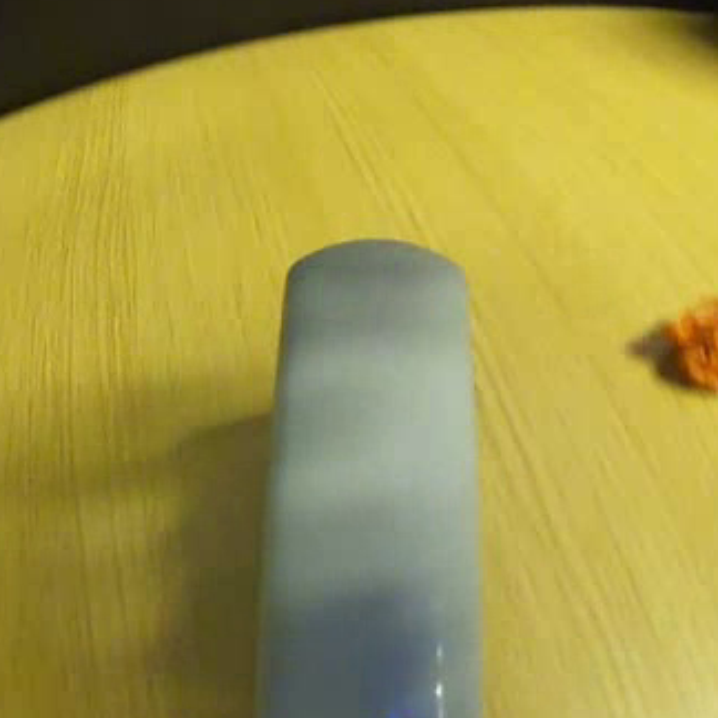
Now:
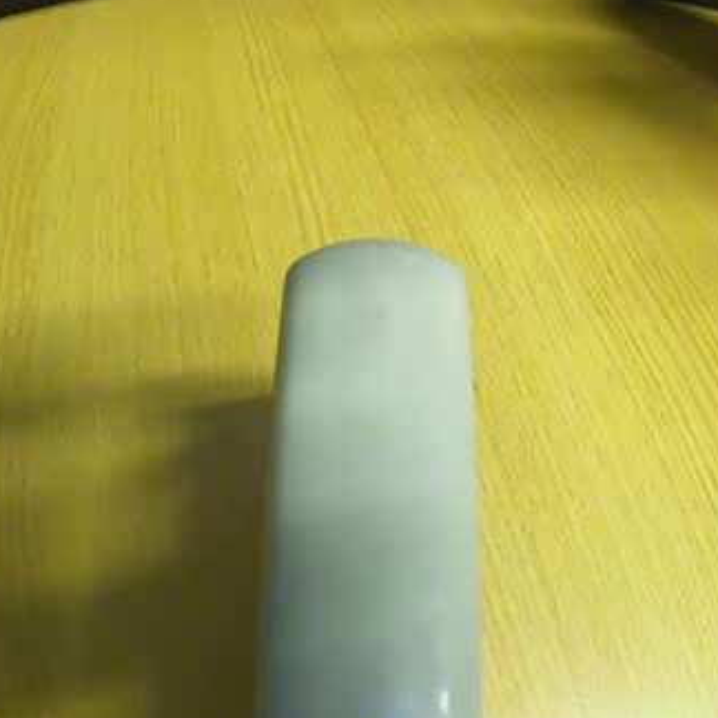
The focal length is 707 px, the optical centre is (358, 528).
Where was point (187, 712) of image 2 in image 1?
out of view
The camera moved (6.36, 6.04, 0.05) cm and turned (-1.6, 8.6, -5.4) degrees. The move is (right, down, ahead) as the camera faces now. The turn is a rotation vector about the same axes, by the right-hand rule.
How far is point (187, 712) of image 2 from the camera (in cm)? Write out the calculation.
Same point in image 1: out of view, so can't triangulate
Estimated depth ≈ 17.7 cm
